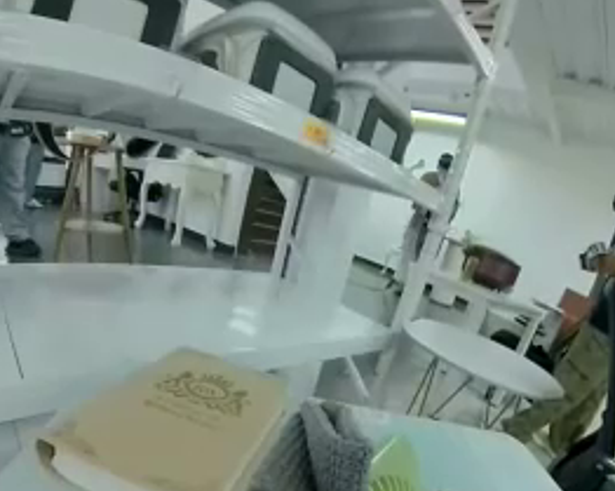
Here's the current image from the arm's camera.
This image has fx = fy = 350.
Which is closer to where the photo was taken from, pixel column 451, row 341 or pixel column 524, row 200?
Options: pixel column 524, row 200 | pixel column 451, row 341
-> pixel column 451, row 341
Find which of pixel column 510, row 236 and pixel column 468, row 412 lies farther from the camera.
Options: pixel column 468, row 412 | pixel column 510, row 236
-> pixel column 510, row 236
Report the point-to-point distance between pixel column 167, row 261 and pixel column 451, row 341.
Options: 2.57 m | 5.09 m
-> 2.57 m
